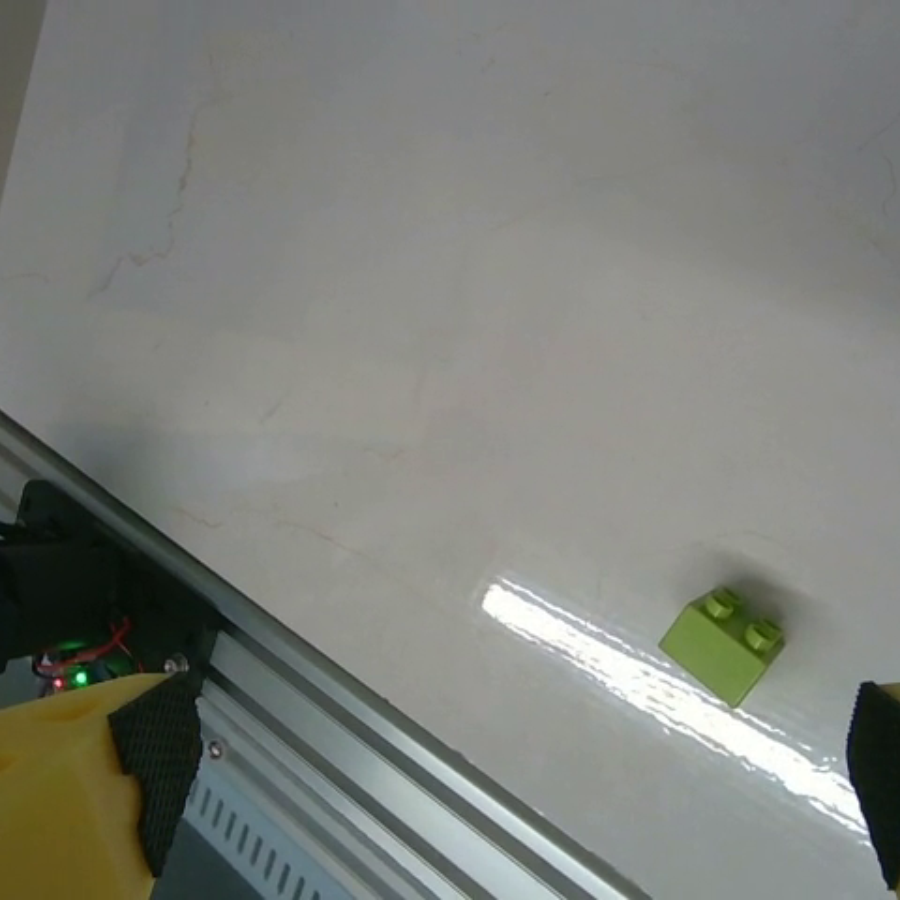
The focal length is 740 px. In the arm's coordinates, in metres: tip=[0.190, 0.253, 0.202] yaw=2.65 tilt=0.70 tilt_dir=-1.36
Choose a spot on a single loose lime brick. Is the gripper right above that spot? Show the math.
Single loose lime brick: pixel (724, 644)
Spot straight below the gripper: (779, 569)
Offset right in the image ~ -0.012 m
Offset up in the image ~ -0.022 m
Image right, in the arm's axes = (cos(yaw), sin(yaw)) = (cos(2.65), sin(2.65)) = (-0.882, 0.472)
Image up, in the arm's axes = (-sin(yaw), cos(yaw)) = (-0.472, -0.882)
Move = offset right * image right + offset up * image up = -0.012 * (-0.882, 0.472) + (-0.022) * (-0.472, -0.882) = (0.021, 0.014) m
New position = tip + move = (0.190, 0.253) + (0.021, 0.014) = (0.211, 0.267) m
Distance to move = sqrt(0.021**2 + 0.014**2) = 0.025 m
Lined up (within 0.02 m)? 0.025 >= 0.02, so no
